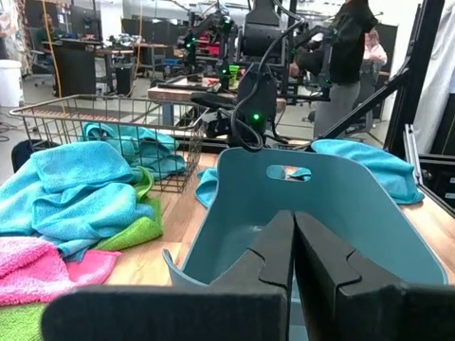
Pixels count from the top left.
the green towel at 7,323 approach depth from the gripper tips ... 8 centimeters
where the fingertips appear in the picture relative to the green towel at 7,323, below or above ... above
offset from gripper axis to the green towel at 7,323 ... left 21 centimeters, down 13 centimeters
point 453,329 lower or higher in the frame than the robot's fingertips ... lower
